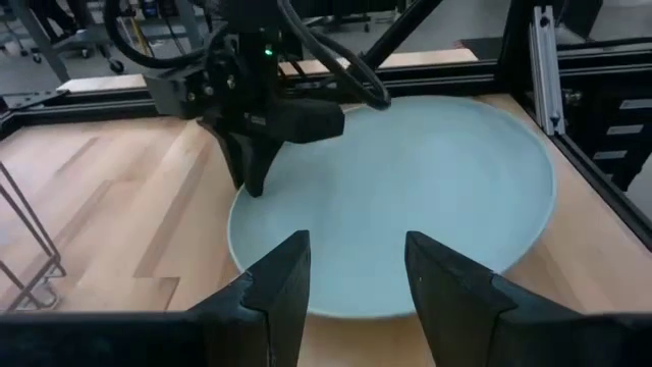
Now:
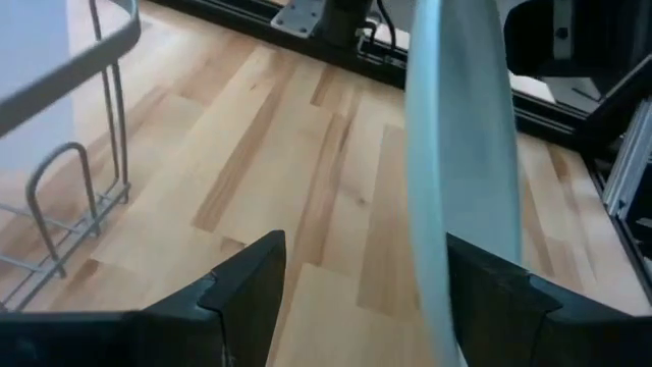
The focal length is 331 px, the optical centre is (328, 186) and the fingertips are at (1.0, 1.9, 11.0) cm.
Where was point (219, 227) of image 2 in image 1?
[157, 272]
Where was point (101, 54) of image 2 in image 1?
out of view
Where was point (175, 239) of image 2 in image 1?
[118, 292]
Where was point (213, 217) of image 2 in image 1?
[152, 266]
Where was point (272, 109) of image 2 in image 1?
[202, 164]
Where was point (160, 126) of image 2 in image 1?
[110, 208]
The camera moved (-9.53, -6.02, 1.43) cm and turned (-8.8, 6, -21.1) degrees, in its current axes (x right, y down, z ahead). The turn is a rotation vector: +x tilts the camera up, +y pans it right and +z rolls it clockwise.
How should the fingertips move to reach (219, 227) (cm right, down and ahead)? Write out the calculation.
Match in image 1: (157, 272)
Lens distortion: small
Corrected for the turn = (157, 272) rotated by (8.8, -6, 21.1) degrees = (102, 148)
Shift in x = 102 - 219 = -117 px
Pixels from centre = 102 - 328 = -226 px
Depth = (focal length * move right - pixels from centre * move ahead) / shift = (331 * (-9.53) - (-226) * 1.43) / (-117) = (-3154.43 - (-323.18)) / (-117) = -2831.25 / (-117) = 24.2 cm
Right of the camera = (x - centre x) * depth / focal length = (219 - 328) * 24.2 / 331 = -8.0 cm
Down from the camera = (y - centre y) * depth / focal length = (227 - 186) * 24.2 / 331 = 3.0 cm
From the fingertips = (right, down, depth) - fingertips = (-8.0, 3.0, 24.2) - (1.0, 1.9, 11.0) = (-9.0, 1.1, 13.2) cm
If I closed now, would that point be between the fingertips? no
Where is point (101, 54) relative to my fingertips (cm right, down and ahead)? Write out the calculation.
Match in image 1: out of view, so can't triangulate
Estimated depth ~ 11.9 cm
Right of the camera = (x - centre x) * depth / focal length = (101 - 328) * 11.9 / 331 = -8.2 cm
Down from the camera = (y - centre y) * depth / focal length = (54 - 186) * 11.9 / 331 = -4.7 cm
From the fingertips = (right, down, depth) - fingertips = (-8.2, -4.7, 11.9) - (1.0, 1.9, 11.0) = (-9.2, -6.6, 0.9) cm
If I closed now, would that point be between the fingertips? no
